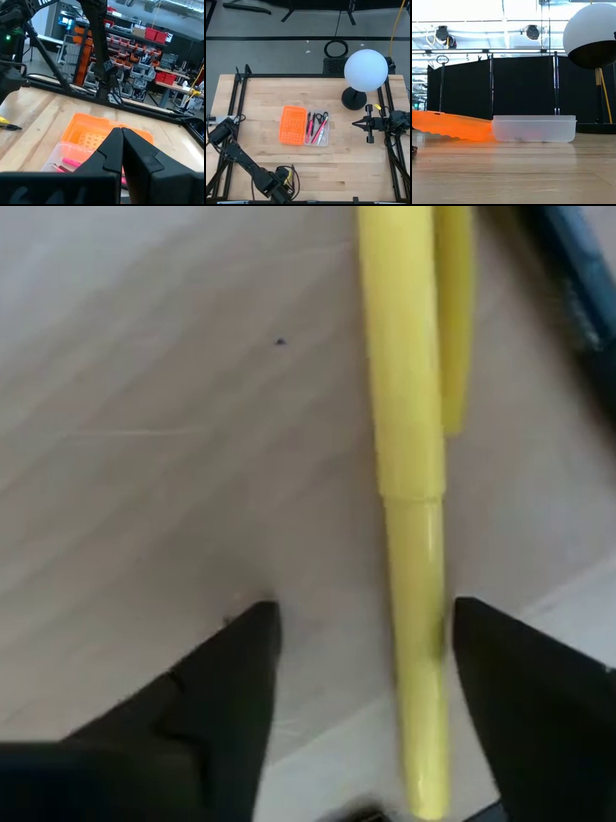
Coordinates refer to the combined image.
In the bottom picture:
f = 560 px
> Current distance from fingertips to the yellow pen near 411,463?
1.6 inches
